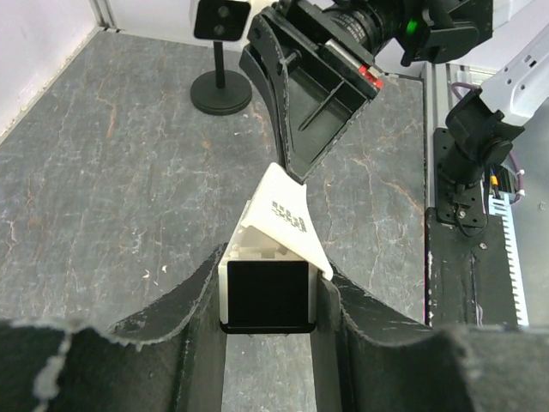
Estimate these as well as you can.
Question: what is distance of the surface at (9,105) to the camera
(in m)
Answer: 0.654 m

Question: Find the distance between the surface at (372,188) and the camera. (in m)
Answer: 0.593 m

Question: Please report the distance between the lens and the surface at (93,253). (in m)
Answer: 0.514 m

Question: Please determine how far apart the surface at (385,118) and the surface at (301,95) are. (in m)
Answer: 0.474 m

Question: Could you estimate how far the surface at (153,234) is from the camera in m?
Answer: 0.533 m

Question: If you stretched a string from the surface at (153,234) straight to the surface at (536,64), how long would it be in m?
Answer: 0.536 m

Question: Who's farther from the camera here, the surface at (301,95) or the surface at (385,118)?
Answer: the surface at (385,118)

